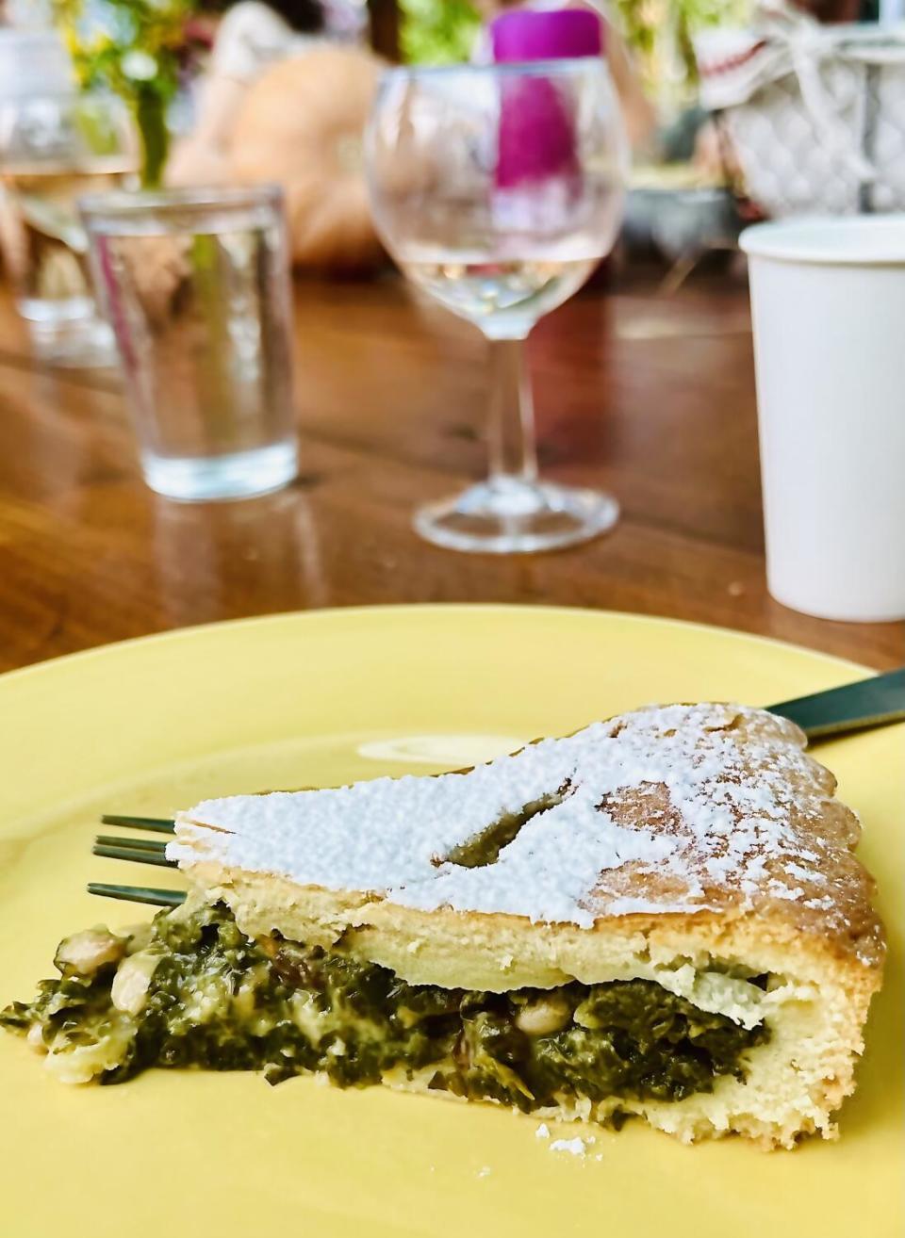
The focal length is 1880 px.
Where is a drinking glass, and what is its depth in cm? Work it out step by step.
Pixel: (501, 251)
Opposite edges: (493, 64), (515, 551)
Size in the image = √((515 − 493)² + (551 − 64)²) = 487 px
Actual size ≈ 13.9 cm
Depth = focal length × actual size ÷ size in the image = 1880 × 13.9 ÷ 487 = 53.7 cm
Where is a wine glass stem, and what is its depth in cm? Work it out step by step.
Pixel: (512, 414)
Opposite edges: (506, 339), (515, 478)
Size in the image = √((515 − 506)² + (478 − 339)²) = 139 px
Actual size ≈ 4.0 cm
Depth = focal length × actual size ÷ size in the image = 1880 × 4.0 ÷ 139 = 54.1 cm
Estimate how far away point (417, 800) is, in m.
0.37
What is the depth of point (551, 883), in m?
0.35
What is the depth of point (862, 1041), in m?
0.34
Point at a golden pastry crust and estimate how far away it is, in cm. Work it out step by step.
Pixel: (639, 913)
Opposite edges: (173, 854), (881, 933)
Size in the image = √((881 − 173)² + (933 − 854)²) = 712 px
Actual size ≈ 13.3 cm
Depth = focal length × actual size ÷ size in the image = 1880 × 13.3 ÷ 712 = 35.1 cm
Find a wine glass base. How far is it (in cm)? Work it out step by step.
Pixel: (515, 517)
Opposite edges: (414, 523), (617, 513)
Size in the image = √((617 − 414)² + (523 − 513)²) = 203 px
Actual size ≈ 5.7 cm
Depth = focal length × actual size ÷ size in the image = 1880 × 5.7 ÷ 203 = 52.8 cm
